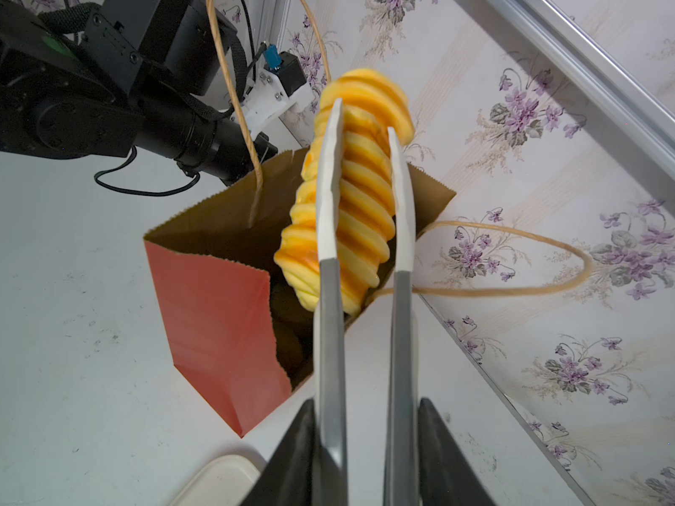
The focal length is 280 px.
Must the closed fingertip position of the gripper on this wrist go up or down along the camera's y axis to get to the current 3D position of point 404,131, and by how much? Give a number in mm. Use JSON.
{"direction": "up", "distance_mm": 107}

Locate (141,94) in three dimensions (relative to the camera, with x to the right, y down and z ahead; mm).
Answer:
(-140, -106, 216)

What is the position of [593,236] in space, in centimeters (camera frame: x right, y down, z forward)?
(34.4, -2.1, 35.2)

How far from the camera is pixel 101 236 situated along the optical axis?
0.385 m

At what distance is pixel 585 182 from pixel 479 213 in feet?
0.462

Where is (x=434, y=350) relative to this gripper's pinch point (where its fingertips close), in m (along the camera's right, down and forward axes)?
(0.165, 0.112, 0.400)

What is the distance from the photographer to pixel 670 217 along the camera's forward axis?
0.292 m

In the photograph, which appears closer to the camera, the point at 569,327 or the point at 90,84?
the point at 90,84

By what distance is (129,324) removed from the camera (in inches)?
13.75

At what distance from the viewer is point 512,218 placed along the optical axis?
41.3 cm

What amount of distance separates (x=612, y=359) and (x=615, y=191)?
0.243 m

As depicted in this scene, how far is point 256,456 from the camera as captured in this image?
1.080 feet

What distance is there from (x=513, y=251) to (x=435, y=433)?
1.446 feet

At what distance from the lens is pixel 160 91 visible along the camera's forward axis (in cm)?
22.9

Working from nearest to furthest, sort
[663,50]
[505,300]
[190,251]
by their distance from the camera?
[190,251] → [663,50] → [505,300]

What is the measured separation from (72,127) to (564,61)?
418mm

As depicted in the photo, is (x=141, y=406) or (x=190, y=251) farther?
(x=141, y=406)

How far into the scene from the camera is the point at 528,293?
43.8 cm

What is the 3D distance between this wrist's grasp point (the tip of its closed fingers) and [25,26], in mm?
232

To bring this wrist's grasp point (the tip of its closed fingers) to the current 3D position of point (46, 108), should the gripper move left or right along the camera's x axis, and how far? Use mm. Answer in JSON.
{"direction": "left", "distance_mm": 168}

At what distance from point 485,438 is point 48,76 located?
0.616 m

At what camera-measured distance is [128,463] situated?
294mm

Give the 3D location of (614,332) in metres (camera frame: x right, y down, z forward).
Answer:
(0.401, 0.107, 0.377)

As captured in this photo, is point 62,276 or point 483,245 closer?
point 62,276

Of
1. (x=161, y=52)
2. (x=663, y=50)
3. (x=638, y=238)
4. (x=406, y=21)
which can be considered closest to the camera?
(x=161, y=52)

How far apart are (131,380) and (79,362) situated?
0.051 meters

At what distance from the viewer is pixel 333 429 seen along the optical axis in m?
0.076
